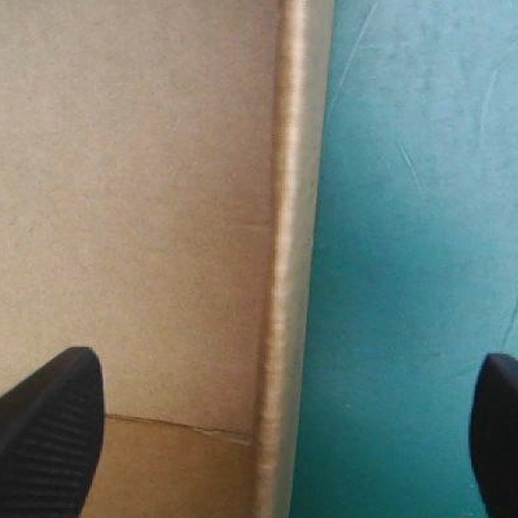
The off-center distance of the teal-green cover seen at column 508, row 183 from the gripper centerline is 6.9 centimetres to the right.
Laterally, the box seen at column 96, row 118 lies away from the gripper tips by 6.2 centimetres to the left.
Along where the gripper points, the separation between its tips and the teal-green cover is 8.9 centimetres.
